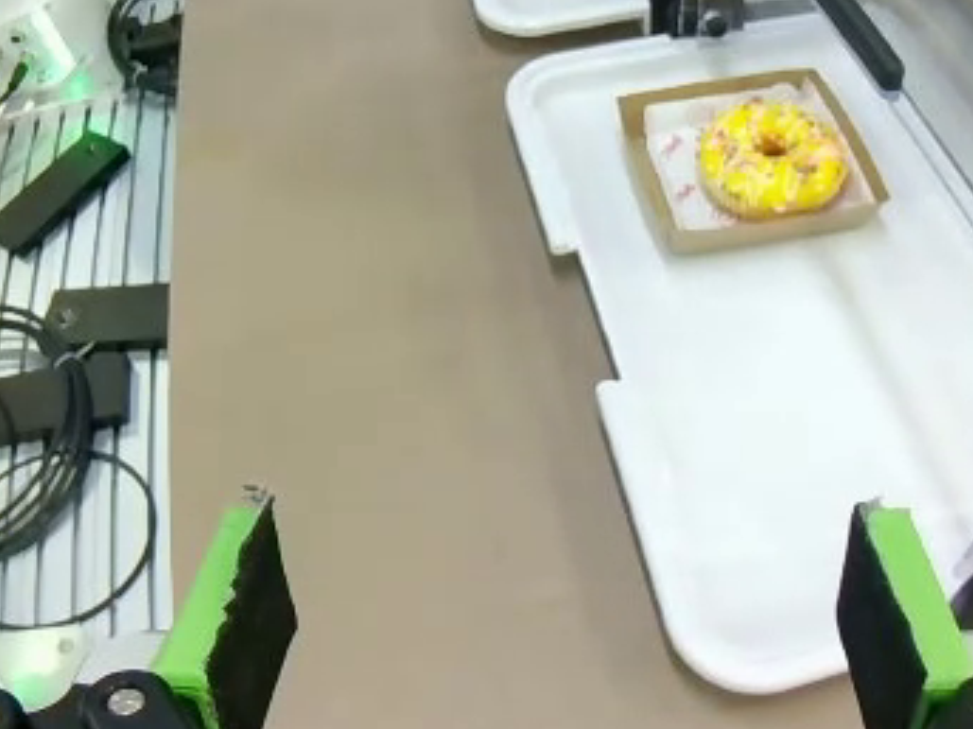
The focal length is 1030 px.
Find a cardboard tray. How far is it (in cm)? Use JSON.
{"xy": [832, 219], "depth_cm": 60.4}
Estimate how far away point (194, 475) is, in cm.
54.3
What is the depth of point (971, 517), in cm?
48.1
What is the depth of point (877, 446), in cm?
51.4
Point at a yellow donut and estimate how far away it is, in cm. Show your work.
Pixel: (770, 160)
Edges: (699, 158), (843, 158)
Span in pixels = 843 - 699 = 144 px
True span ~ 9.2 cm
Depth = focal length * true span / span in pixels = 1030 * 9.2 / 144 = 65.8 cm
